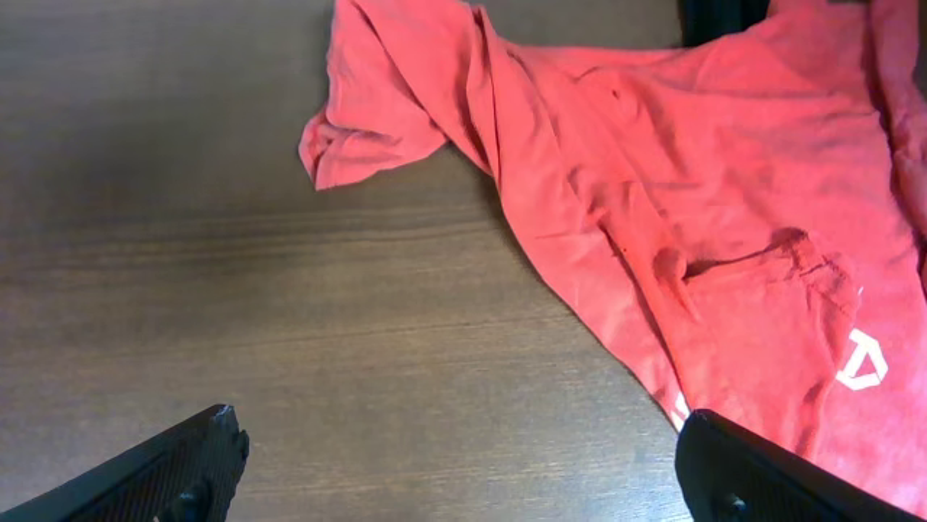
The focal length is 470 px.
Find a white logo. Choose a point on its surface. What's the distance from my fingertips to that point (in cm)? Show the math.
Where the fingertips would meet: at (458, 432), depth ≈ 9.5 cm
White logo: at (865, 357), depth ≈ 31.7 cm
Forward = object depth - fingertip depth = 31.7 - 9.5 = 22.2 cm
Right of the fingertips ≈ 27.7 cm
Down from the fingertips ≈ 3.2 cm
Total distance = √(forward² + right² + down²) = √(22.2² + 27.7² + 3.2²) = 35.6 cm
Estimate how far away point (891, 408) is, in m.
0.306
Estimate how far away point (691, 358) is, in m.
0.327
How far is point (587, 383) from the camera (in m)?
0.335
